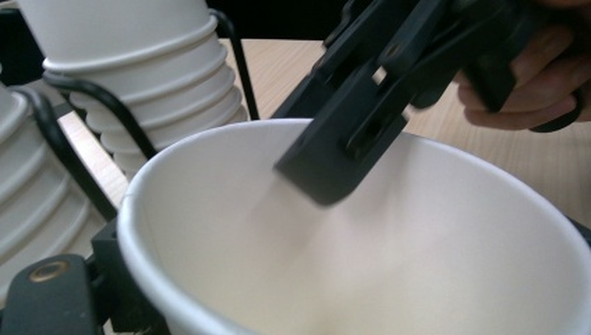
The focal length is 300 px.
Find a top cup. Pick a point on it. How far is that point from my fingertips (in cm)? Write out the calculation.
Where the fingertips would meet: at (321, 187), depth ≈ 11.4 cm
Top cup: at (89, 32), depth ≈ 12.6 cm
Ahead = object depth − fingertip depth = 12.6 − 11.4 = 1.2 cm
Right of the fingertips ≈ -9.6 cm
Down from the fingertips ≈ -6.4 cm
Total distance = √(ahead² + right² + down²) = √(1.2² + (-9.6)² + (-6.4)²) = 11.6 cm
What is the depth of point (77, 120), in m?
0.418
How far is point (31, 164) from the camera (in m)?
0.111
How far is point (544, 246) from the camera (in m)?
0.062
